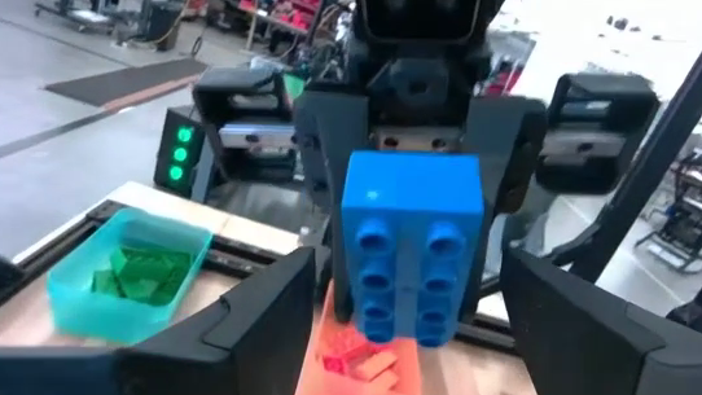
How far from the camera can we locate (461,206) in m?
0.094

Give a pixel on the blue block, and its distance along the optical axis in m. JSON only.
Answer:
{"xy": [411, 246], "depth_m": 0.102}

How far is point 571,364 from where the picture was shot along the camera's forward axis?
74 millimetres

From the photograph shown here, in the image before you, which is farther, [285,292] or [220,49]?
[220,49]

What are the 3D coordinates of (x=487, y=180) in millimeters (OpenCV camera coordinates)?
(54, -7, 163)

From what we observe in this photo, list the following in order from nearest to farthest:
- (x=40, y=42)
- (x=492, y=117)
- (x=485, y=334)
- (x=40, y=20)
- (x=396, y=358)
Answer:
1. (x=492, y=117)
2. (x=396, y=358)
3. (x=485, y=334)
4. (x=40, y=42)
5. (x=40, y=20)

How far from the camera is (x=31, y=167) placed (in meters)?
2.405

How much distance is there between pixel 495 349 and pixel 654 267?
463.3cm

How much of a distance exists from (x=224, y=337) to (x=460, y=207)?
0.184ft

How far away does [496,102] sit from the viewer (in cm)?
16.3

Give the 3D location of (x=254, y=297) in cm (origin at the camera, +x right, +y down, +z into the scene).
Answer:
(-1.7, 1.8, 7.6)

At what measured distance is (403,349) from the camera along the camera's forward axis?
547 mm

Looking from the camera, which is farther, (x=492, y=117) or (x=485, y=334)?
(x=485, y=334)

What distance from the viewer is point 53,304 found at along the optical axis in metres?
0.457

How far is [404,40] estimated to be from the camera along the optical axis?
171mm

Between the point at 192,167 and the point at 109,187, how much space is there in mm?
470

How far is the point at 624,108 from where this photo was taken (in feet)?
0.582

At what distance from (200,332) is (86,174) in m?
2.900
